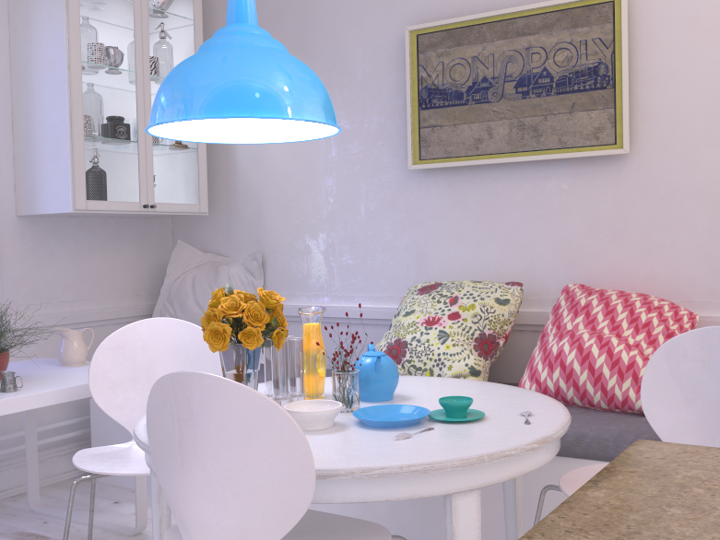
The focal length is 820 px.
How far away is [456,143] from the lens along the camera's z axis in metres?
3.49

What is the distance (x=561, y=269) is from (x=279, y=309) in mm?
1528

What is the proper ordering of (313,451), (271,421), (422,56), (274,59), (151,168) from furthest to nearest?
(151,168) → (422,56) → (274,59) → (313,451) → (271,421)

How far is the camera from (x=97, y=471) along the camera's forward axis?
7.74ft

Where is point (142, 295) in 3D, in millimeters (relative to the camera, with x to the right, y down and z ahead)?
(-1145, 133, 4350)

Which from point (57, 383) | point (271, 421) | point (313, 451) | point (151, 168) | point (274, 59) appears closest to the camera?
point (271, 421)

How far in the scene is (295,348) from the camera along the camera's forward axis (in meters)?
2.29

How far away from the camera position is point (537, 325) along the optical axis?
3.37 m

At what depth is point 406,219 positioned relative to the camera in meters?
3.72

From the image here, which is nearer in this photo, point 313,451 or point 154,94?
point 313,451

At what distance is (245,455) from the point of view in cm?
154

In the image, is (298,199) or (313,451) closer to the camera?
(313,451)

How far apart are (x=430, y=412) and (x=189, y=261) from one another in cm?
255

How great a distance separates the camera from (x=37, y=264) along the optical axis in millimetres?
3833

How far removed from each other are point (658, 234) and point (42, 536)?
2.60 meters

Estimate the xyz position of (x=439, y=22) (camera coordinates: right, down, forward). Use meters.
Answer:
(0.34, -1.06, 3.50)

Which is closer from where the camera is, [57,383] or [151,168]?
[57,383]

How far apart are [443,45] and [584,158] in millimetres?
789

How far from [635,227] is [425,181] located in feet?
3.14

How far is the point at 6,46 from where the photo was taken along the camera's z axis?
12.2 ft

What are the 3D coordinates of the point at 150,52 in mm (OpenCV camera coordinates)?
(-985, -1028, 3884)

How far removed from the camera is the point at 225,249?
4.33m

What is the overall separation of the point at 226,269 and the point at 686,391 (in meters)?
2.63
